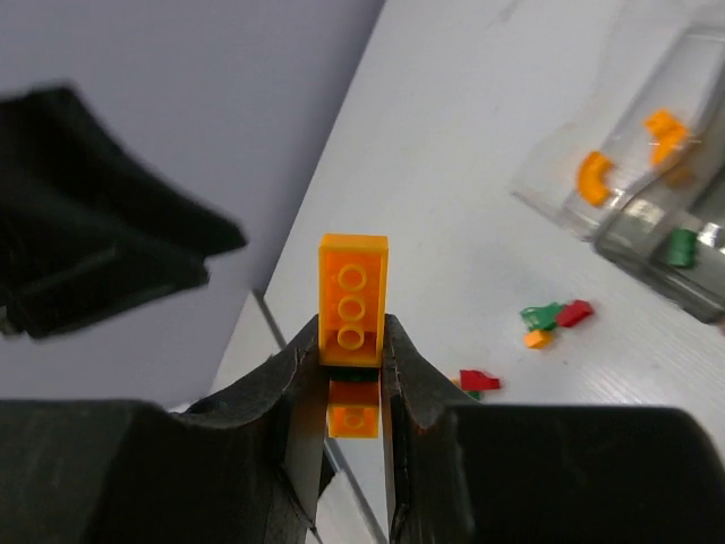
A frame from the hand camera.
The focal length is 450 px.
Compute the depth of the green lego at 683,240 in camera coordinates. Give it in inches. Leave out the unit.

11.3

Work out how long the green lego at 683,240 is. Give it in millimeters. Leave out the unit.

25

